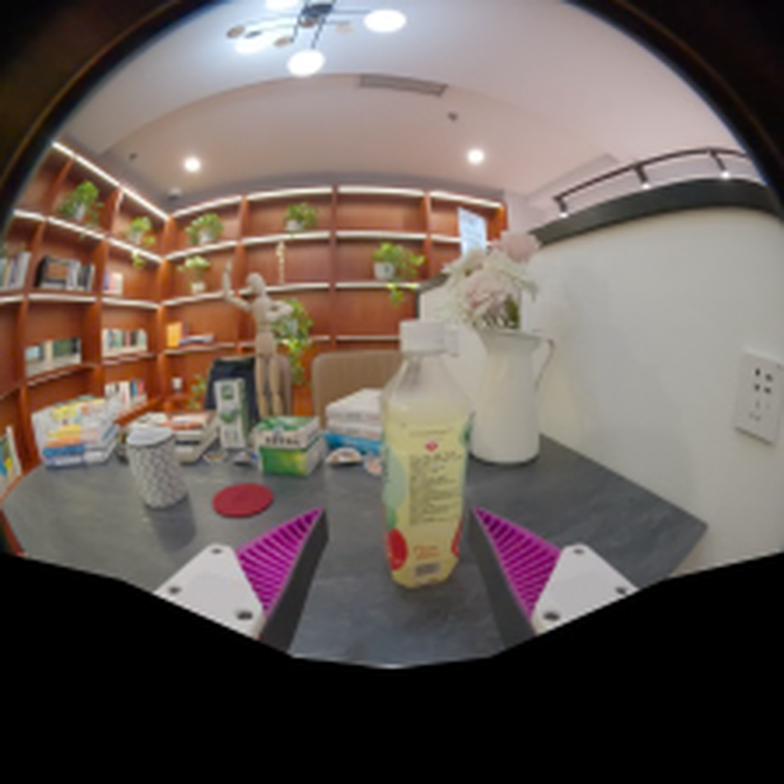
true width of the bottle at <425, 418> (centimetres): 6
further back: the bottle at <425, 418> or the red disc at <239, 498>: red disc
